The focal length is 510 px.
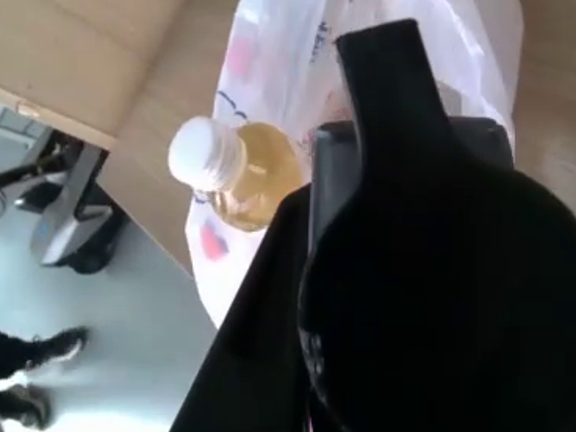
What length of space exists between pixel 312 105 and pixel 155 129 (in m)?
0.263

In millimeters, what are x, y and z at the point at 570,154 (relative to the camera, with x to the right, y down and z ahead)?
(165, -36, 281)

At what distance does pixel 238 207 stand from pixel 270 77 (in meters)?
0.114

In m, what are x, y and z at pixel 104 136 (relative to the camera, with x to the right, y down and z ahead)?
(-0.235, -0.102, 0.696)

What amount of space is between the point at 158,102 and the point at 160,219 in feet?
0.539

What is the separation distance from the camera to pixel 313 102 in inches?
15.54

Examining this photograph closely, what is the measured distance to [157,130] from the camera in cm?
59.5

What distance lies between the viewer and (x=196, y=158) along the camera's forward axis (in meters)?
0.279

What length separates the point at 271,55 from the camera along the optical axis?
0.360 meters

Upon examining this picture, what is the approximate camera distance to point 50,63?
2.071 feet

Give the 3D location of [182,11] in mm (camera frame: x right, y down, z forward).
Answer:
(-125, -247, 642)

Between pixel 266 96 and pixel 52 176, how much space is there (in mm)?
1668

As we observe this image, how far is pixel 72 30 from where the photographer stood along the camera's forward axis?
0.624m

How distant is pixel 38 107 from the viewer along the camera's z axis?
2.131 feet

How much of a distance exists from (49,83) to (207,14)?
0.676 ft

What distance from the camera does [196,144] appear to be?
28.0cm

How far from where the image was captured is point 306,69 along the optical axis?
381 millimetres
